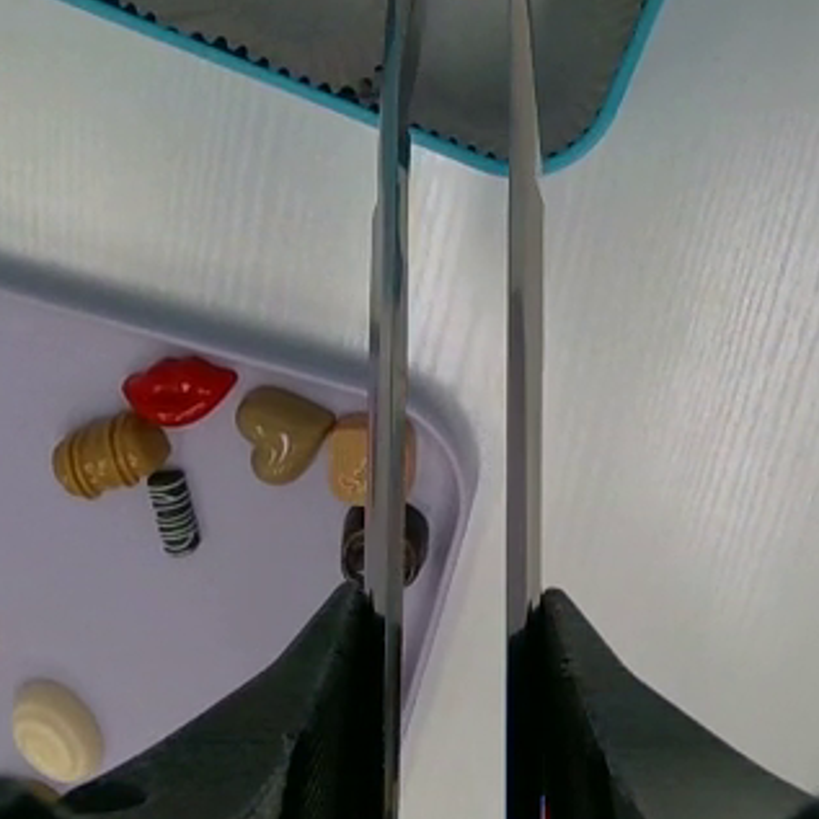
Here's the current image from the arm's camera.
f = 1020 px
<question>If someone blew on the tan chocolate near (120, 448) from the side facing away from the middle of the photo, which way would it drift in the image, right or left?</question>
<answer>right</answer>
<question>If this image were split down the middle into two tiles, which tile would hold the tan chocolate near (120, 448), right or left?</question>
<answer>left</answer>
